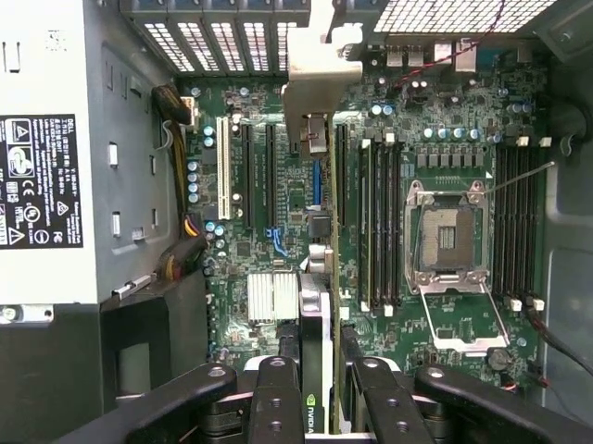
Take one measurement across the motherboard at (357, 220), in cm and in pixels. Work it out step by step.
Actual size ≈ 30.2 cm
Endpoints: (204, 223), (541, 218)
Size in pixels = sqrt((541 - 204)^2 + (223 - 218)^2) = 337 px
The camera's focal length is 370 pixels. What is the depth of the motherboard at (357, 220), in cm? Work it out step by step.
Depth = focal length * actual size / size in pixels = 370 * 30.2 / 337 = 33.2 cm
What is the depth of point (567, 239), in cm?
30.5
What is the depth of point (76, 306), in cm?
17.8
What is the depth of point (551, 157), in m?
0.321
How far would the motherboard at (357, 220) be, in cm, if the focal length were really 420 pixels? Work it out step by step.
Depth = focal length * actual size / size in pixels = 420 * 30.2 / 337 = 37.6 cm
